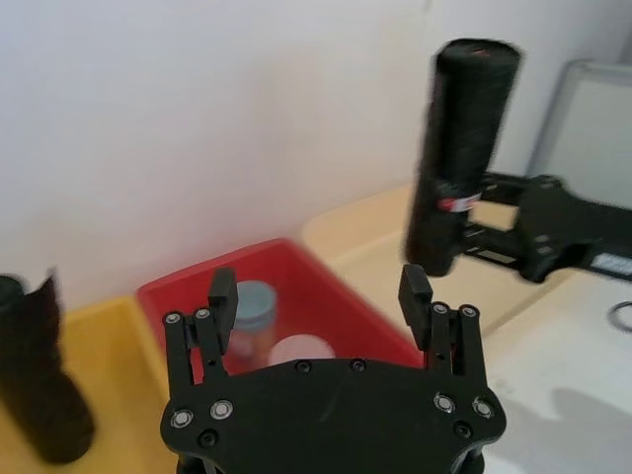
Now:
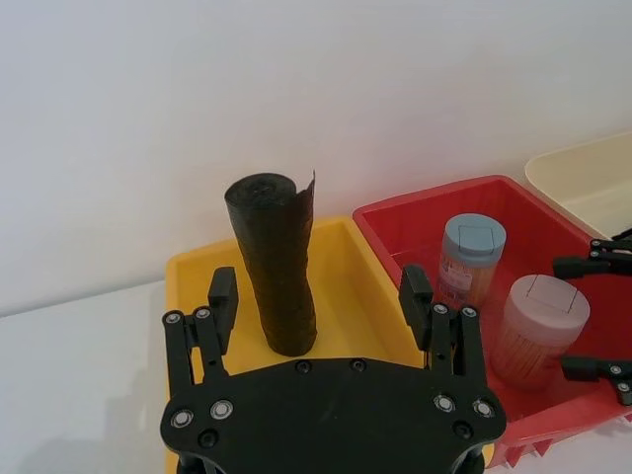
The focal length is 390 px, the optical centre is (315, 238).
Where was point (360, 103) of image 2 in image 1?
[118, 186]
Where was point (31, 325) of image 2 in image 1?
out of view
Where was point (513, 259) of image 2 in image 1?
[292, 318]
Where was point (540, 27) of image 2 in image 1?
[287, 116]
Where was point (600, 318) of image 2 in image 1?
hidden
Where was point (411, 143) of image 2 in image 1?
[184, 219]
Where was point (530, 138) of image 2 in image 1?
[301, 205]
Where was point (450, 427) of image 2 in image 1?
on the gripper
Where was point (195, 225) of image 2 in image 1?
out of view
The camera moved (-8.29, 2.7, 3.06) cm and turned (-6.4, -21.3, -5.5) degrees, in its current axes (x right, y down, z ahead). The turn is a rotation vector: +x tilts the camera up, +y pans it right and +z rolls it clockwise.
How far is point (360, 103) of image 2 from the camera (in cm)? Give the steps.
Same point in image 1: (118, 186)
Lens distortion: small
Corrected for the turn = (118, 186) rotated by (6.4, 21.3, 5.5) degrees = (282, 138)
Parallax in x = 282 - 360 = -78 px
Pixels from centre = 282 - 315 = -33 px
Depth = (focal length · move right - pixels from centre · move ahead) / parallax = (390 · (-8.29) - (-33) · 3.06) / (-78) = (-3233.1 - (-100.98)) / (-78) = -3132.12 / (-78) = 40.2 cm
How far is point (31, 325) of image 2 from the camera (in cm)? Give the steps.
Same point in image 1: out of view, so can't triangulate
Depth ≈ 41.2 cm
